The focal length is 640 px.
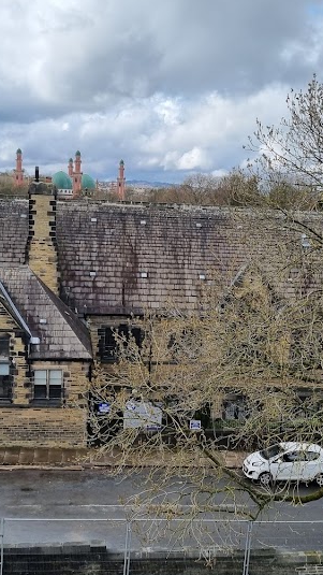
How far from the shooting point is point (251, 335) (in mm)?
13377

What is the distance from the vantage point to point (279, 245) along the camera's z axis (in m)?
14.3

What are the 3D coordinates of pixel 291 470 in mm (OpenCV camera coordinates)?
(4115, 5779, 19994)

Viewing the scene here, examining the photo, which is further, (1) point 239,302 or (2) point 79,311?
(2) point 79,311

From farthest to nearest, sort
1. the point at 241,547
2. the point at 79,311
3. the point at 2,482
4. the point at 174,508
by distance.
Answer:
the point at 79,311, the point at 2,482, the point at 241,547, the point at 174,508

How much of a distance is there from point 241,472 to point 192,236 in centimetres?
1168

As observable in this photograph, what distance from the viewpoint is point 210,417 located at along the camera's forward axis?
26.2 metres

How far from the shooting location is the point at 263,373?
13.6m

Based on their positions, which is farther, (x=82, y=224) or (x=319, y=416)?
(x=82, y=224)

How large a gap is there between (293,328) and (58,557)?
7158 millimetres

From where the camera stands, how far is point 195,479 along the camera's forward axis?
39.7 feet

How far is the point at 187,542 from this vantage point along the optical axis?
15.7 m

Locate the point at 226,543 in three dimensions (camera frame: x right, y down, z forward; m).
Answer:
(1.55, 6.05, 14.89)

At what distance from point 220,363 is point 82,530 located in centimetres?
705

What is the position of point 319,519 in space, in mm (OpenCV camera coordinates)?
(4810, 7064, 19168)

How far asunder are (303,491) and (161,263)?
1173cm

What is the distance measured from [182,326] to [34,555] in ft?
29.0

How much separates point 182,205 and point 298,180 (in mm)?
15689

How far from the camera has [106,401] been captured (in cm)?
2001

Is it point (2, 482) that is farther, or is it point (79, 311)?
point (79, 311)

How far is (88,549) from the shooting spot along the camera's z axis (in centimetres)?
1379

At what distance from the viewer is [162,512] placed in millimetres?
13012

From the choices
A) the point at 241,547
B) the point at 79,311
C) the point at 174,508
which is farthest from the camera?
the point at 79,311
